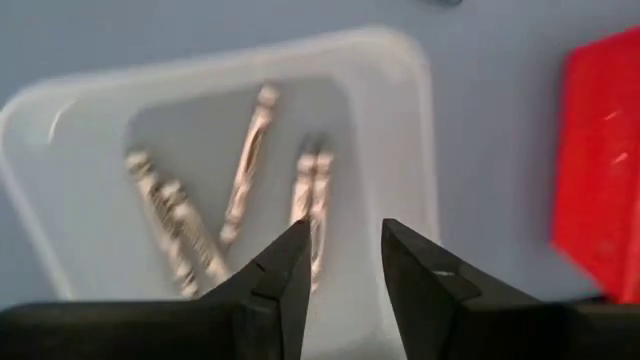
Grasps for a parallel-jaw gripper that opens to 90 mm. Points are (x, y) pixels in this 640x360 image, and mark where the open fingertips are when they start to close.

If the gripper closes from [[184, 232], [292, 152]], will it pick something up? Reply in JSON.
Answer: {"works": false, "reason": "slips"}

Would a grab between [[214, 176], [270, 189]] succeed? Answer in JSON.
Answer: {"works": true}

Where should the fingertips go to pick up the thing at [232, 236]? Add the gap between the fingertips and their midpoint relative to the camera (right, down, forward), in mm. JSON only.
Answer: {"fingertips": [[212, 174], [271, 191]], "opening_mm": 31, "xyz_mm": [-39, 2, 165]}

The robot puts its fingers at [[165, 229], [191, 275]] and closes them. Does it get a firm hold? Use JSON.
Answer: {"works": false, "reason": "too_narrow"}

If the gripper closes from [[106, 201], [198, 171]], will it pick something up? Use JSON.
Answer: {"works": true}

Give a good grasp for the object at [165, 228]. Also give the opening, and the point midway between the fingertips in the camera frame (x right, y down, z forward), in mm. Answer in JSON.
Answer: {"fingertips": [[126, 225], [202, 207]], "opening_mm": 38, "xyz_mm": [-78, 19, 164]}

